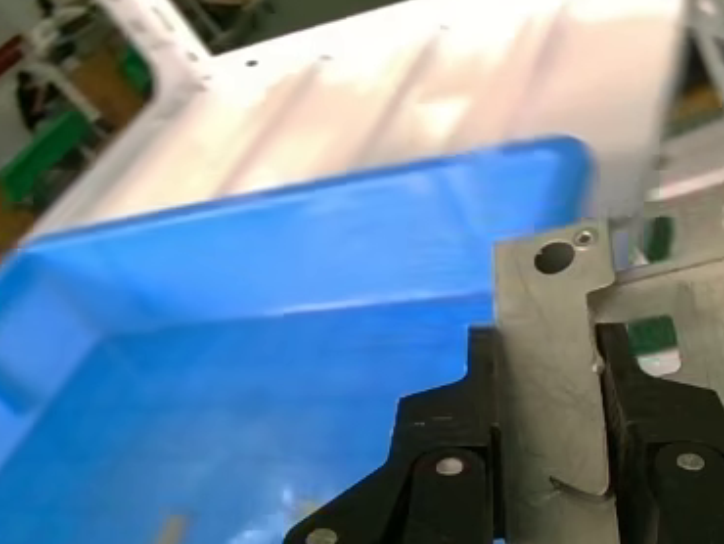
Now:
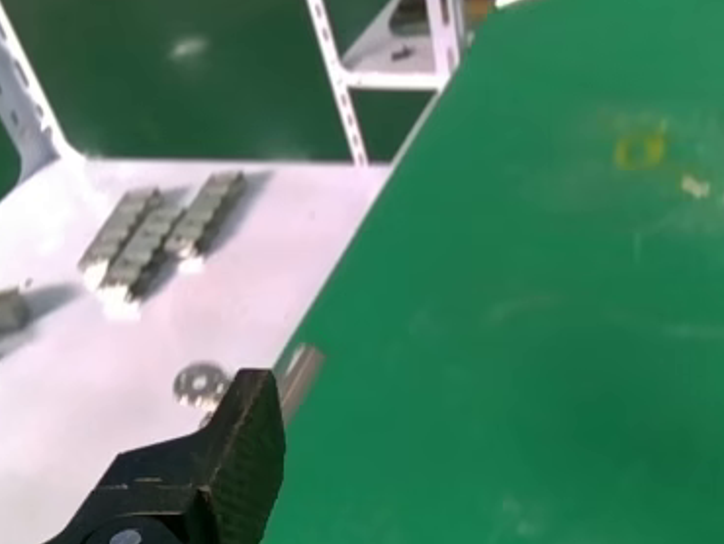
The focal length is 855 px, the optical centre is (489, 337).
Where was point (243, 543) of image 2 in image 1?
on the gripper
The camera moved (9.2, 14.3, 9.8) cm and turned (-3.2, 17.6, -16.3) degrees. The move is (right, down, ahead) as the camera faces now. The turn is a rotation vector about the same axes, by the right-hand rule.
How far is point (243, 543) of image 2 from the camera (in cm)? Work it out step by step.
Match in image 1: it moves with the camera, so can't triangulate
Depth by eye ≈ 13.1 cm
